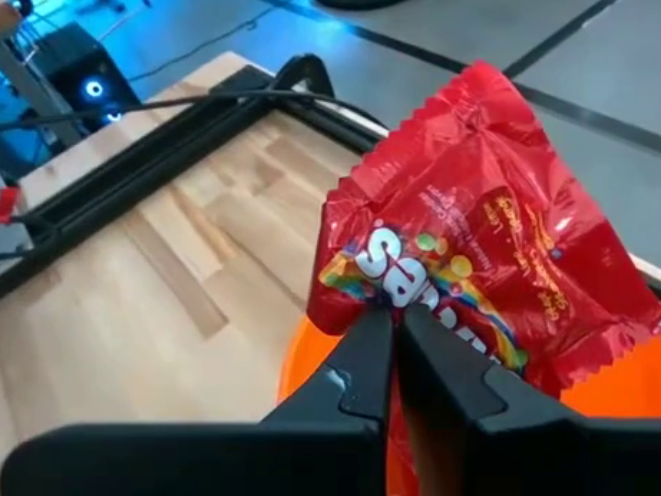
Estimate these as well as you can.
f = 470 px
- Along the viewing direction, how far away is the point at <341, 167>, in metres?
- Maybe 0.438 m.
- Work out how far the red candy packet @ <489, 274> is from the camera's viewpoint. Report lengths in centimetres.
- I'd say 10.6 cm.
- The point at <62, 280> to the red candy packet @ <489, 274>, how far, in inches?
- Straight line: 17.5 in.
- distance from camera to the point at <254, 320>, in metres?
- The camera is 0.355 m from the point at <254, 320>.
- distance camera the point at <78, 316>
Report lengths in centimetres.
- Approximately 41.0 cm.
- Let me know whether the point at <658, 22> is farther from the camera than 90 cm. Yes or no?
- Yes
